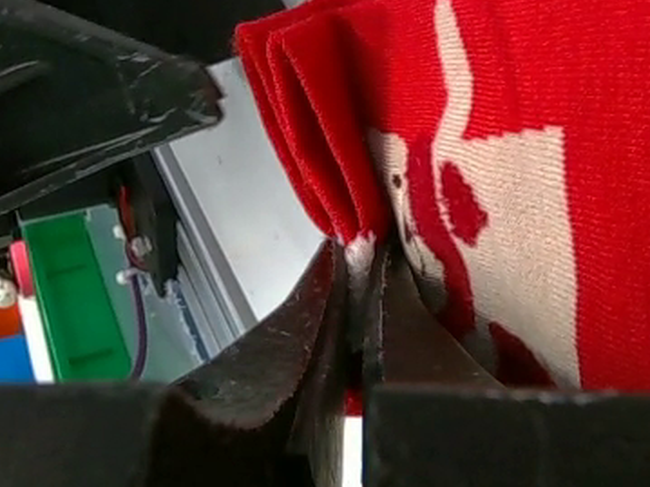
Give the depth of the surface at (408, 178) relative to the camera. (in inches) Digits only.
4.8
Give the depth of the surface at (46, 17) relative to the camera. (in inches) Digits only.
5.7
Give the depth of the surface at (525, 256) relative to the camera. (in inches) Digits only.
4.0
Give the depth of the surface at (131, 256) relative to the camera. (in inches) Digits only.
17.8
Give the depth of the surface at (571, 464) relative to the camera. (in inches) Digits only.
1.3
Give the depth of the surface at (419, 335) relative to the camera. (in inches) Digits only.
3.7
